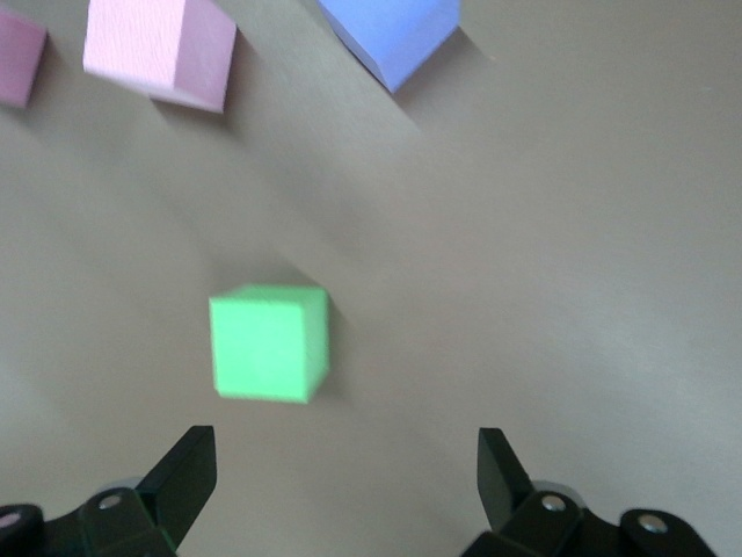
how should the end effector move to reach the green block at pixel (268, 344), relative to itself

Relative to the jaws and in their own frame, the green block at pixel (268, 344) is 5.6 centimetres left, 1.4 centimetres up and 11.7 centimetres forward.

